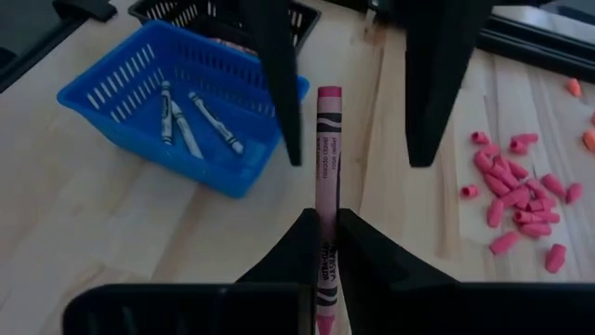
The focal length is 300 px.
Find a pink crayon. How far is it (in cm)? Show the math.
Position in the image: (550, 181)
Opposite edges: (544, 176), (564, 196)
Size in the image = √((564 − 544)² + (196 − 176)²) = 28 px
True size ≈ 2.8 cm
Depth = focal length × true size / size in the image = 300 × 2.8 / 28 = 30.0 cm
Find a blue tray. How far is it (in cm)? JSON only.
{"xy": [114, 93], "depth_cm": 24.7}
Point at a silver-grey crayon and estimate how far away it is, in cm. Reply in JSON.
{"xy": [165, 94], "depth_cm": 28.2}
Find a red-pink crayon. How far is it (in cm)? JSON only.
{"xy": [503, 243], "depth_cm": 26.5}
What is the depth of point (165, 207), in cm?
23.6
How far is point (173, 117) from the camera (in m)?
0.277
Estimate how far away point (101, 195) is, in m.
0.232
